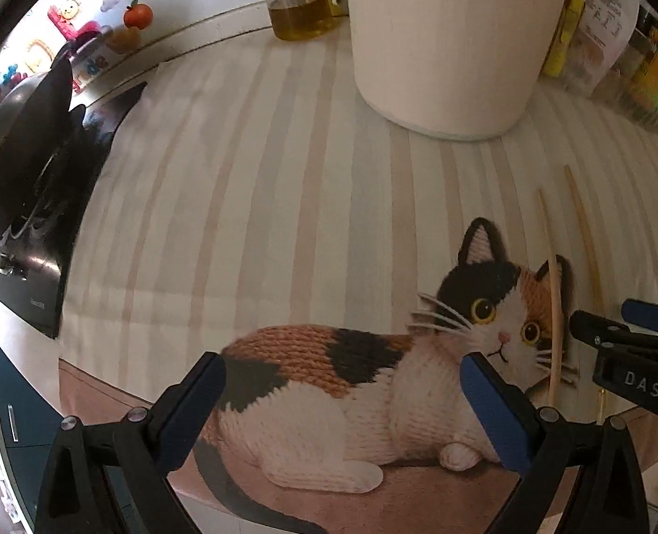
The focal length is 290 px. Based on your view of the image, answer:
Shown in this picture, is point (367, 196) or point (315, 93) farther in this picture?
point (315, 93)

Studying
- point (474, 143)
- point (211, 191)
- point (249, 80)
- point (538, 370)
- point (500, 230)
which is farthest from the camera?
point (249, 80)

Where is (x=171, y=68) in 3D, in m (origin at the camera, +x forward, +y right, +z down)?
(0.304, -0.244, -0.300)

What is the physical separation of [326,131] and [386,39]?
92 millimetres

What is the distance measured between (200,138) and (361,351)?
23.5cm

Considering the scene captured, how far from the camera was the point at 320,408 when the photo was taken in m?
0.154

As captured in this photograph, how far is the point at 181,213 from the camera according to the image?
211mm

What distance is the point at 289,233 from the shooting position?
0.616ft

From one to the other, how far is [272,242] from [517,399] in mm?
165

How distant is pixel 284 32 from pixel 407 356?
36.2 cm

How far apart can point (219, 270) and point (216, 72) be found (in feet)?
0.858

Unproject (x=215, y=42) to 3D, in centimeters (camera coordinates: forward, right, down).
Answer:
(30.3, -17.5, -33.8)

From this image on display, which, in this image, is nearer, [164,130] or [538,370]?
[538,370]

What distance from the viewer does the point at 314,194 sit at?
19.3 centimetres

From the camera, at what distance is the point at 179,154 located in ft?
0.764

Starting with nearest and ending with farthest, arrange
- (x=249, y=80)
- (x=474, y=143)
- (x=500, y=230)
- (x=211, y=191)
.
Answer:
(x=500, y=230)
(x=474, y=143)
(x=211, y=191)
(x=249, y=80)

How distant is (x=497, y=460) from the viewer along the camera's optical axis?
0.404ft

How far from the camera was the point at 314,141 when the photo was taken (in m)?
0.206

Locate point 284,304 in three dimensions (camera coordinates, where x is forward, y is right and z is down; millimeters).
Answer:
(175, -28, 23)

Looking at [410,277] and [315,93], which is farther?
[315,93]

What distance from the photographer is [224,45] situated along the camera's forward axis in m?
0.291

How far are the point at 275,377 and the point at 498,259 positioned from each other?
0.159m

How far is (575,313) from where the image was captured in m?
0.129
